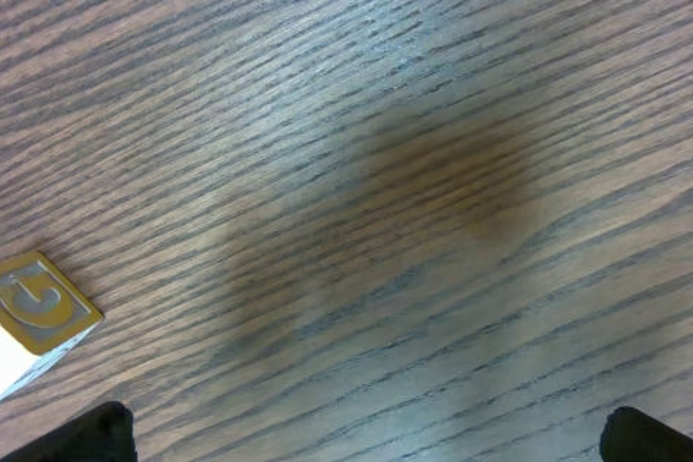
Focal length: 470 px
Left or right: which way must the jaws travel to line up with the cube?
Left.
How far ahead of the fingertips, in the direction they point, is the cube? [millimeters] A rough figure will do.
41mm.
